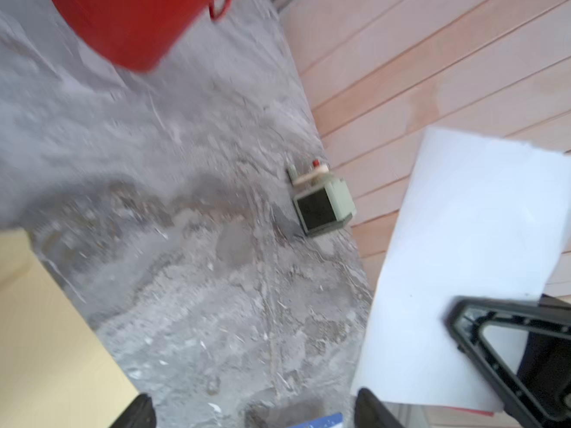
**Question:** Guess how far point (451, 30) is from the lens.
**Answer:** Approx. 19.9 inches

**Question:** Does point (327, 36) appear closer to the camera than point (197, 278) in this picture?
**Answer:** No

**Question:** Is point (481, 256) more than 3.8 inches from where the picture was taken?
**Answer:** Yes

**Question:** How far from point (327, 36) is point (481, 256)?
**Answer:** Approx. 21.5 inches

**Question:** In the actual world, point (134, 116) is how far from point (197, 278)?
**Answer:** Approx. 4.9 inches

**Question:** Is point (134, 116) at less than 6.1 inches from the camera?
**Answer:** No

